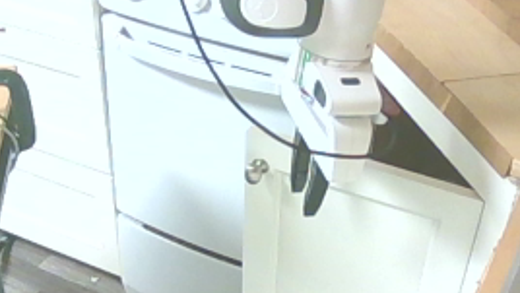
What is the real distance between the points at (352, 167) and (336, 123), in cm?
5.6
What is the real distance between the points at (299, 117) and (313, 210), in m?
0.118
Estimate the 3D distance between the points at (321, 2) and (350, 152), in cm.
16.1
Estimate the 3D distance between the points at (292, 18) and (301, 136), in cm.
19.7
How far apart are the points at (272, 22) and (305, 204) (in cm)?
24.9
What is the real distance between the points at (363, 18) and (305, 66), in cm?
8.4
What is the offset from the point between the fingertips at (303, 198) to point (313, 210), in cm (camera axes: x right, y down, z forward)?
1.1, 1.5, -2.5
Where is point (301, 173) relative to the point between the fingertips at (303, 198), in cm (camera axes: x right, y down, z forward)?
-0.2, -3.3, 0.2
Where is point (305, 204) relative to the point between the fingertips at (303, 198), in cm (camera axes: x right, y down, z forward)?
0.1, 0.8, -3.6
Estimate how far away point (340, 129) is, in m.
0.819
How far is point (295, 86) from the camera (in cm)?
94.4
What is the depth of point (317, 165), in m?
0.904
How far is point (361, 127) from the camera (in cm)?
82.6
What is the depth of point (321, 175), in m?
0.915
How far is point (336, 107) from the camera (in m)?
0.807
